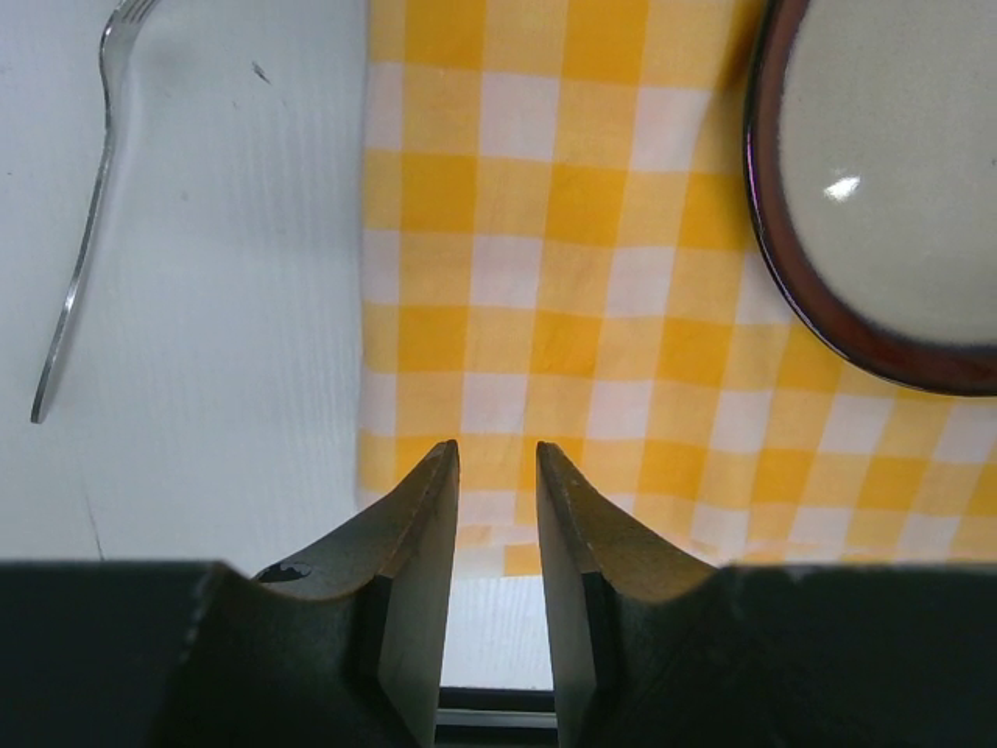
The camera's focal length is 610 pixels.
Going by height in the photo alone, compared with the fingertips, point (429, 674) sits lower.
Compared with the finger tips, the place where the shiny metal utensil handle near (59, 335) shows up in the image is higher.
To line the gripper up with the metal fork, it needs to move 11.9cm to the left.
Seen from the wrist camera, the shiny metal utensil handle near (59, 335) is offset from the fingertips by 16.3cm to the left.
